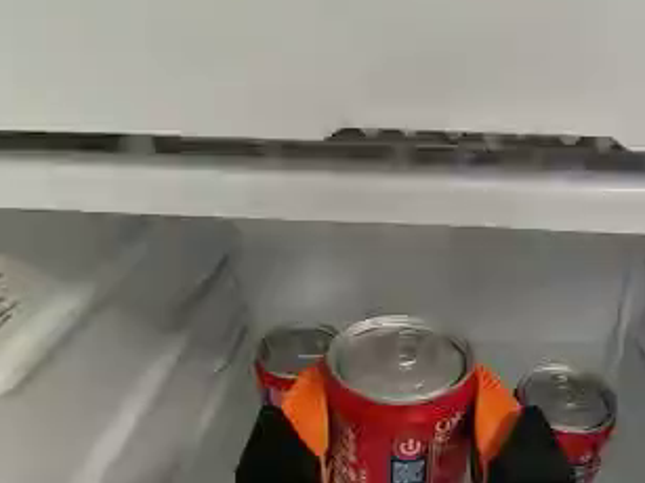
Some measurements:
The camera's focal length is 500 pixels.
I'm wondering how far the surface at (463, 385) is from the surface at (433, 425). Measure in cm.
about 1.4 centimeters
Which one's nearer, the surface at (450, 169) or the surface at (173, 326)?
the surface at (450, 169)
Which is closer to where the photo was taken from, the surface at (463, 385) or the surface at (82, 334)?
the surface at (463, 385)
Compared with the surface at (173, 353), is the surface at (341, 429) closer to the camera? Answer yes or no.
yes
